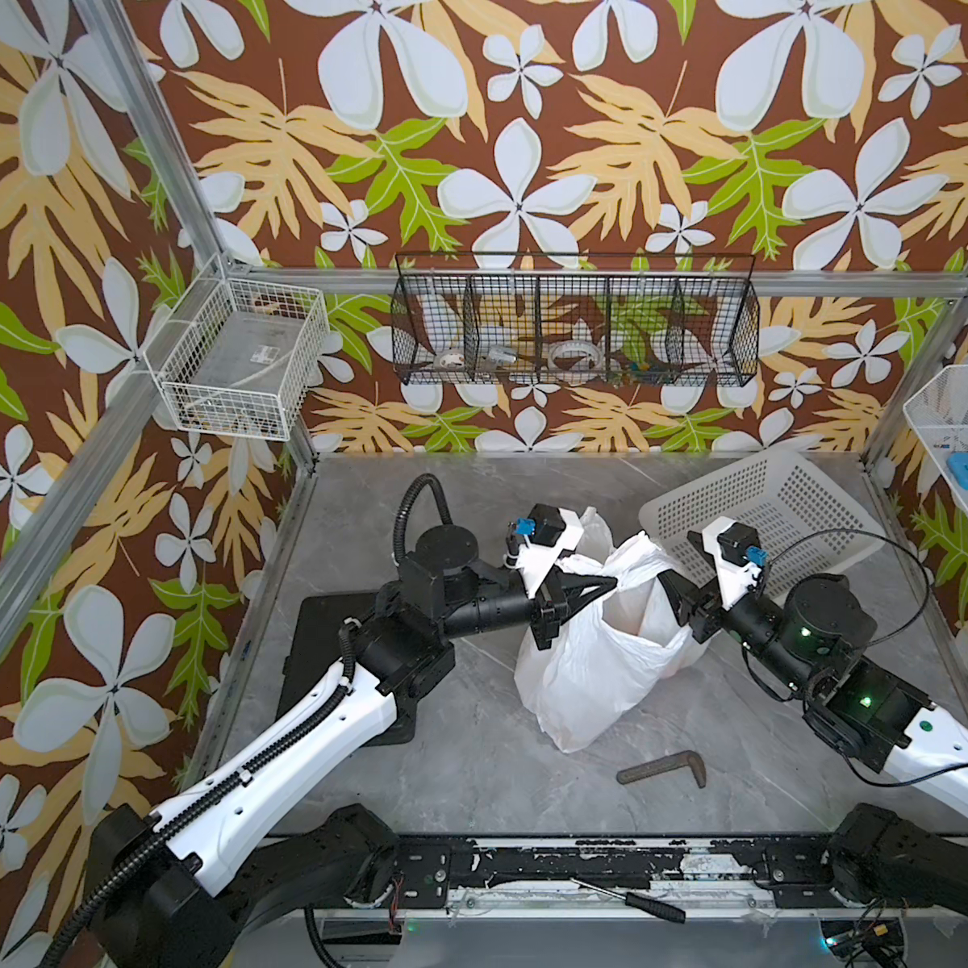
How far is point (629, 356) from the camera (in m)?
1.106
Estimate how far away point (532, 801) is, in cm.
81.8
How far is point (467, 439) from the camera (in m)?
1.248
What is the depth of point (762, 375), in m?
1.118
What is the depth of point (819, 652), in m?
0.524
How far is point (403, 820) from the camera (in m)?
0.800
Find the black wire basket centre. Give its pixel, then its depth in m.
(498, 317), 1.008 m
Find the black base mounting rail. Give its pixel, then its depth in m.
(805, 860), 0.769 m
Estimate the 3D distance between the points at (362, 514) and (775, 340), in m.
0.829
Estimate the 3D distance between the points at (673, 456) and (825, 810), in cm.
69.4
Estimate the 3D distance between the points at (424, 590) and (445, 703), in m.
0.458
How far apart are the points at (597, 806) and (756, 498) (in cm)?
63.5
